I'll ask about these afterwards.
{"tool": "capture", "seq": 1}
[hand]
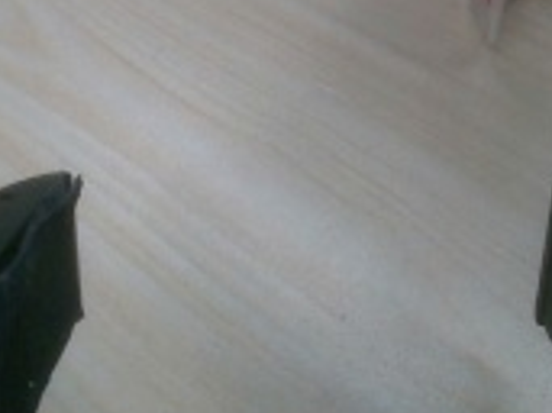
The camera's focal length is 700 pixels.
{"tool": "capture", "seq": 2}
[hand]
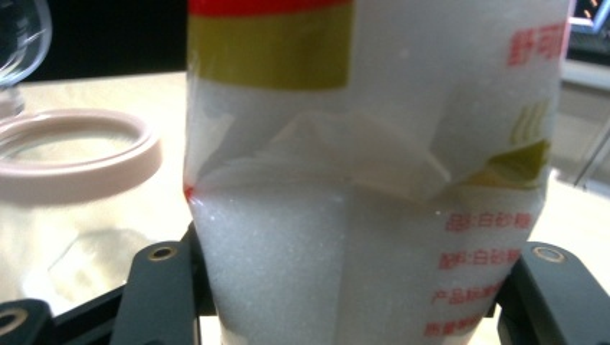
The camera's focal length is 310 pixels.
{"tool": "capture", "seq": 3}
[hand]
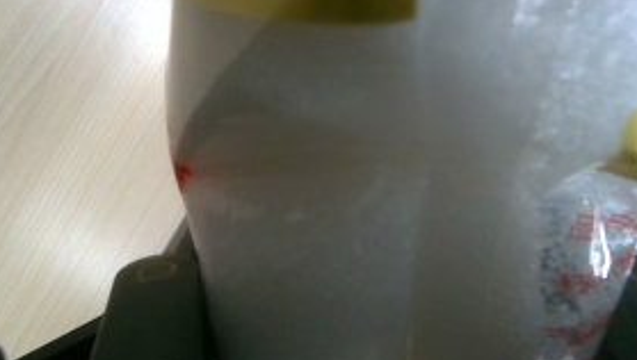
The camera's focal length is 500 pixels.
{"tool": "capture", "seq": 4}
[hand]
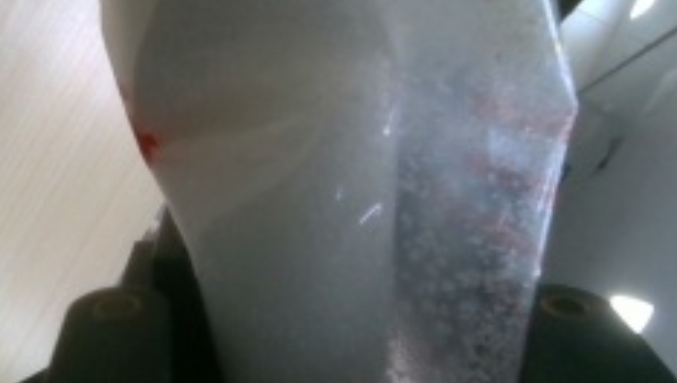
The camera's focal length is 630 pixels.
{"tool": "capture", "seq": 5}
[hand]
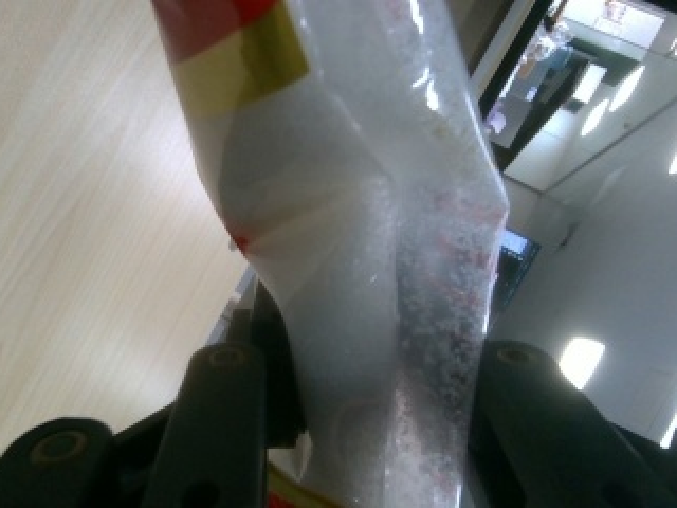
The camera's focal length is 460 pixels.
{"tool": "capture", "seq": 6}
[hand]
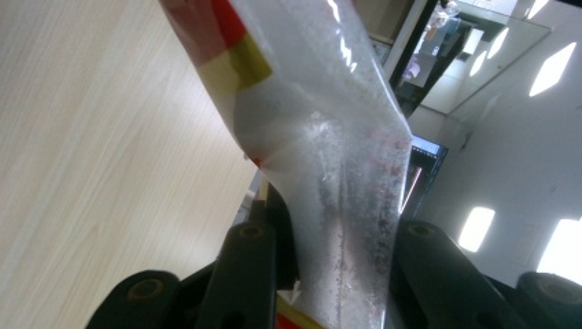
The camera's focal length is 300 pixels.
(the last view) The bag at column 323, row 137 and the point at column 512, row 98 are 164.0 inches apart.
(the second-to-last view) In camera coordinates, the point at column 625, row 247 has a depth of 134.6 inches.
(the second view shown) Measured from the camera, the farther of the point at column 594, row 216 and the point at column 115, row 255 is the point at column 594, row 216.
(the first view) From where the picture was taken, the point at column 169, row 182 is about 6.0 inches away.
